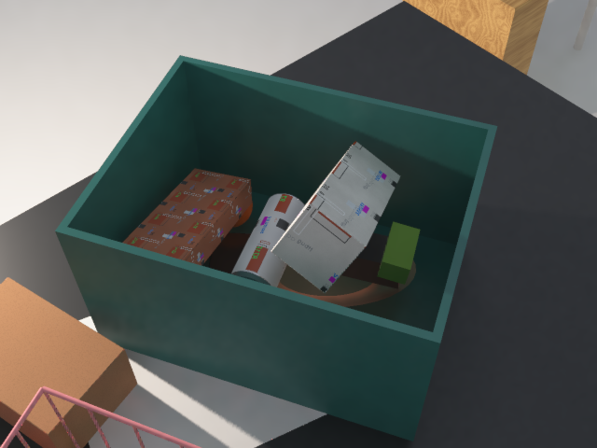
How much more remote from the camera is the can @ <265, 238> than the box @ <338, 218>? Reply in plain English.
116 millimetres farther.
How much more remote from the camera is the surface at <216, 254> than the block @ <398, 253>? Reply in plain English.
187 millimetres farther.
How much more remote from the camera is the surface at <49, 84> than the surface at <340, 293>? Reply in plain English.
1425 millimetres farther.
